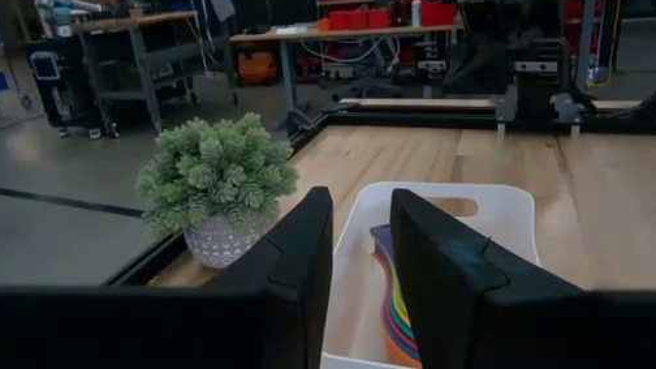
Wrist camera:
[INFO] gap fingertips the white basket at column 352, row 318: 244 mm
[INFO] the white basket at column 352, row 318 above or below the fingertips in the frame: below
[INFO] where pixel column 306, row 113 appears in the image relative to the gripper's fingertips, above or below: above
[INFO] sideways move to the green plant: 106 mm to the left
